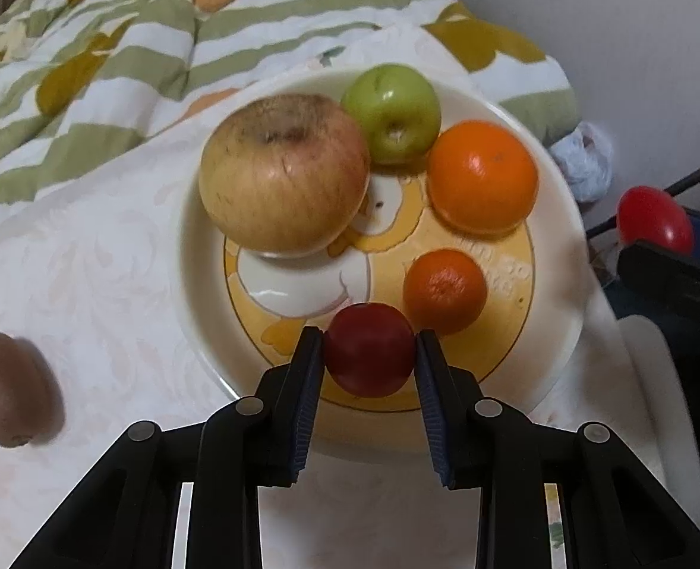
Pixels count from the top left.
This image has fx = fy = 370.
[request] I'd like to know which is nearer the camera: pixel x=376, y=170 or pixel x=300, y=540.
A) pixel x=376, y=170
B) pixel x=300, y=540
[reply] B
[request] Is pixel x=287, y=373 farther from the camera than pixel x=538, y=378, or is it the other way around?
A) pixel x=287, y=373
B) pixel x=538, y=378
[reply] B
[request] does pixel x=656, y=94 exceed 0.95 meters in distance from the camera
A) Yes
B) No
[reply] B
